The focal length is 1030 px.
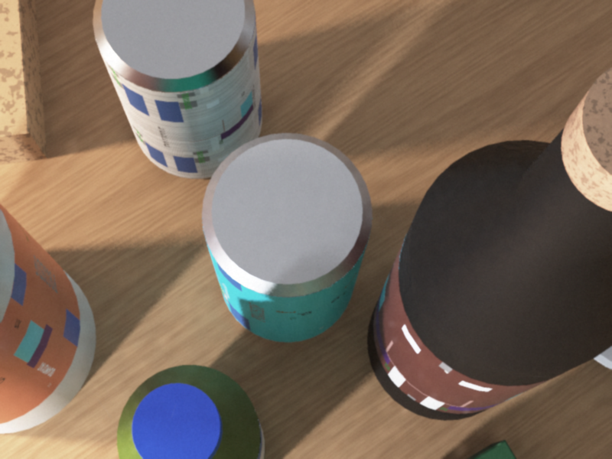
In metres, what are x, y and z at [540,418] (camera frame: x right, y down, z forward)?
(0.113, 0.091, 0.499)

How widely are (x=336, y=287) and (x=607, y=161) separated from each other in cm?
20.1

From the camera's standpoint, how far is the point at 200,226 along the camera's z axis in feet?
1.708

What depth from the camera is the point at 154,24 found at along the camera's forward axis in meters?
0.416

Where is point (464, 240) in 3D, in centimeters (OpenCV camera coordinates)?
(4.6, 0.3, 29.9)

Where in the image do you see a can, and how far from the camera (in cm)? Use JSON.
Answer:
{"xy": [184, 77], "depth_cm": 41.0}

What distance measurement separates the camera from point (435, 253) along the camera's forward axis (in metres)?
0.313

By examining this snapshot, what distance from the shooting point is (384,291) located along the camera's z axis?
1.383ft

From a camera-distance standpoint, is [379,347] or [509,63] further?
[509,63]

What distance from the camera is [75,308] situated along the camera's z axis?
0.458m

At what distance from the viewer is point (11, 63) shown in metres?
0.500

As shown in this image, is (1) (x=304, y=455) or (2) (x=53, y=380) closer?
(2) (x=53, y=380)

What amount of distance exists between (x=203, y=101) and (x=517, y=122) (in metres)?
0.188

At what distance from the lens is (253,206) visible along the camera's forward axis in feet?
1.302

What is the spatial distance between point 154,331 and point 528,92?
22.9cm

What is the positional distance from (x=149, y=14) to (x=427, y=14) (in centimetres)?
18.9

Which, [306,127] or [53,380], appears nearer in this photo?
[53,380]

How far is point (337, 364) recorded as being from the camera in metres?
0.504
